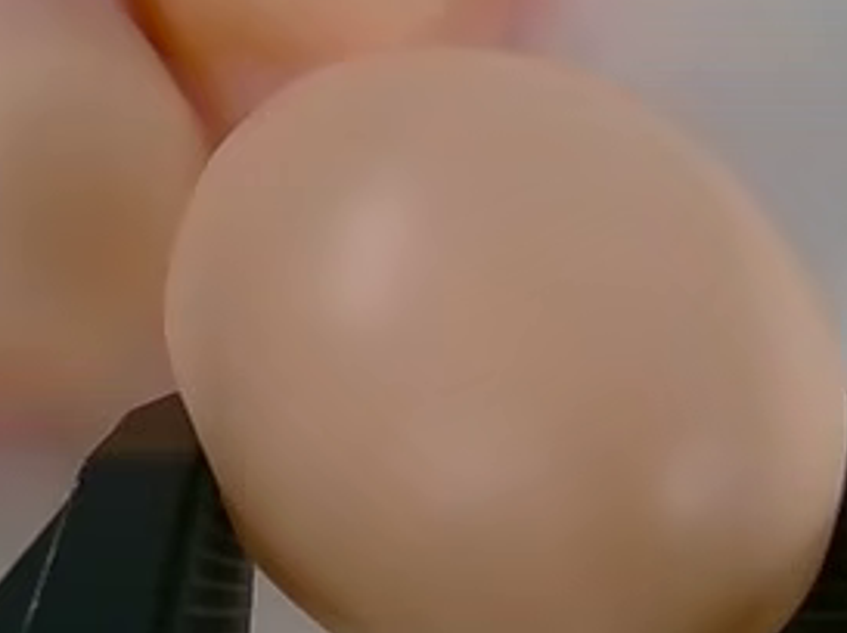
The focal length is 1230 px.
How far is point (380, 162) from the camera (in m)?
0.076
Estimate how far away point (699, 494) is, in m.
0.069
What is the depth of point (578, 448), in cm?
6.9
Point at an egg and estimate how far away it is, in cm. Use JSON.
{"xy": [510, 370], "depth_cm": 7.0}
